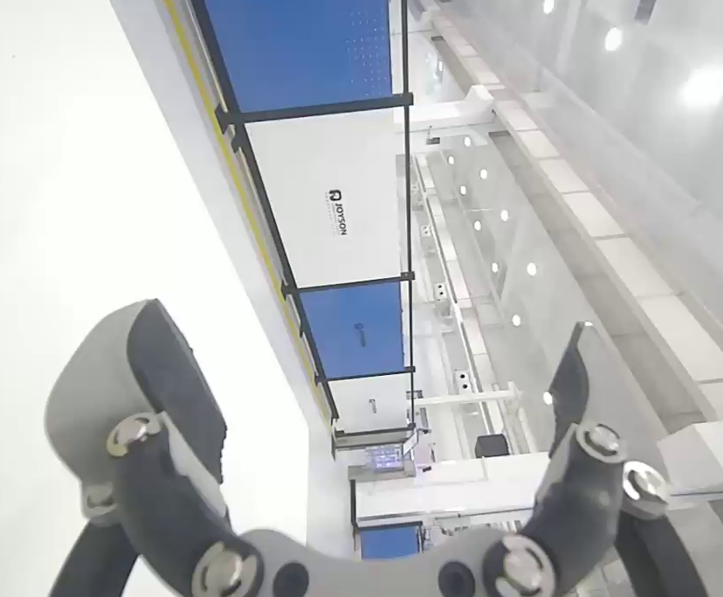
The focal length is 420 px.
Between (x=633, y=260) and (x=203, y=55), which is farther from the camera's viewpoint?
(x=633, y=260)

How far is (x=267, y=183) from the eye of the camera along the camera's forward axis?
7.464 ft

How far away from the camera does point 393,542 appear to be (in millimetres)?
4280

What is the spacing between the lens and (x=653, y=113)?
128.89 inches

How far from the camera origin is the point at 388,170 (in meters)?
2.233

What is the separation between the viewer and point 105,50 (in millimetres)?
338

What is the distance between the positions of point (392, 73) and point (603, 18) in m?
2.951

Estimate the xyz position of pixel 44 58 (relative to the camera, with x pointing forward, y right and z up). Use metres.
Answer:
(0.270, -0.215, 0.163)

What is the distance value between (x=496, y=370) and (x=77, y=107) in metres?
6.046

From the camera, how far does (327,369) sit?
3940 millimetres

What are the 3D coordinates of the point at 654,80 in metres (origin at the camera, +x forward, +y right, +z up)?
(3.226, 2.454, 1.828)

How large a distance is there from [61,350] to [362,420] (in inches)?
192.39

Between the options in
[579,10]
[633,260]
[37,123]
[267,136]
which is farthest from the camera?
[579,10]

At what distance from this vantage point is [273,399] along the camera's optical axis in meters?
0.743

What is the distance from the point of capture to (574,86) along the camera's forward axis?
4.202m

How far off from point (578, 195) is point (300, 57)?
327.4 cm

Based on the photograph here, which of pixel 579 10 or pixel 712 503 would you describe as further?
pixel 579 10

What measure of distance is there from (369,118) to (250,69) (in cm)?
73.2

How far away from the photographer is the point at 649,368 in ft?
11.562

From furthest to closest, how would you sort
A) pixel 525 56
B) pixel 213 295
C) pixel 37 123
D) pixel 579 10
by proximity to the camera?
pixel 525 56 → pixel 579 10 → pixel 213 295 → pixel 37 123

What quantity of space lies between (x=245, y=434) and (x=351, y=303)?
2.612m

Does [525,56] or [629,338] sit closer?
[629,338]

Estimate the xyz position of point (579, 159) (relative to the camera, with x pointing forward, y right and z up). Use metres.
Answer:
(4.217, 2.348, 1.497)
